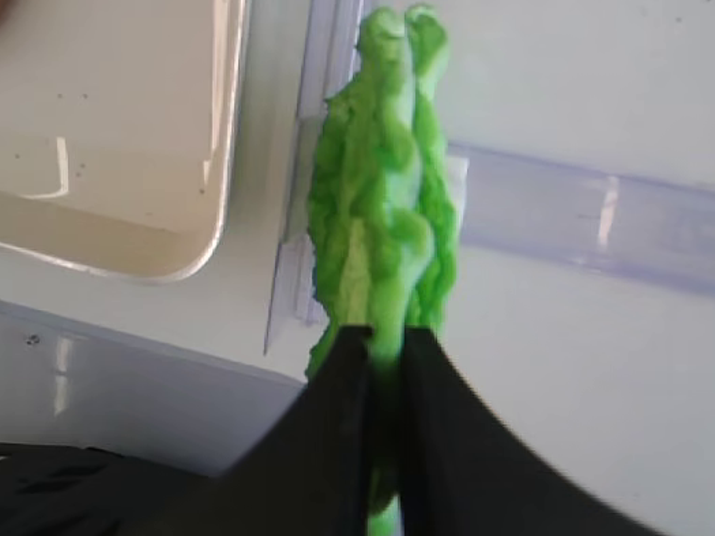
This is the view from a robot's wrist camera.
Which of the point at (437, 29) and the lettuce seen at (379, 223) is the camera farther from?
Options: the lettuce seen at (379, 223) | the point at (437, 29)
the point at (437, 29)
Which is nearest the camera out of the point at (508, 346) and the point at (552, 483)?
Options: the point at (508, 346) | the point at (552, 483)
the point at (552, 483)
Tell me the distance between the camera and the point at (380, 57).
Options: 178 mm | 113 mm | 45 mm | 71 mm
113 mm
